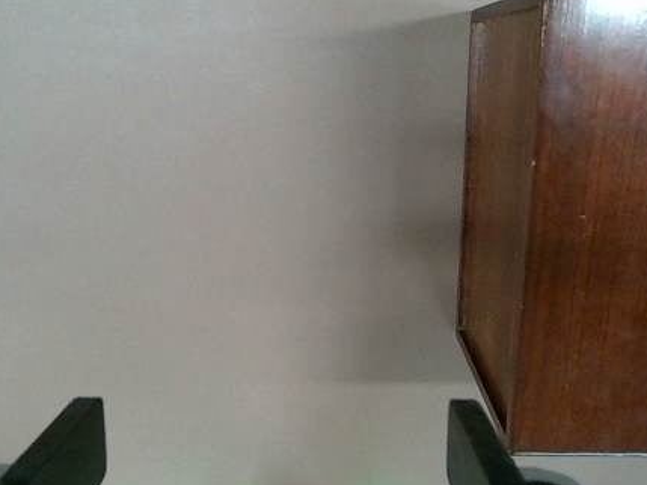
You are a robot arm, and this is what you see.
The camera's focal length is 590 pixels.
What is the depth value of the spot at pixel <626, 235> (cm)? 41.1 centimetres
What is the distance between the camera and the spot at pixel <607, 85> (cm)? 38.2 centimetres
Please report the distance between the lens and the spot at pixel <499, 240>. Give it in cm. 48.4 centimetres
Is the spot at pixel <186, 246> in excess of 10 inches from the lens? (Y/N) Y
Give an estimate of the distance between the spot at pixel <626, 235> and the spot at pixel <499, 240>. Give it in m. 0.099 metres
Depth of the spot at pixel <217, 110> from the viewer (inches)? 23.6 inches
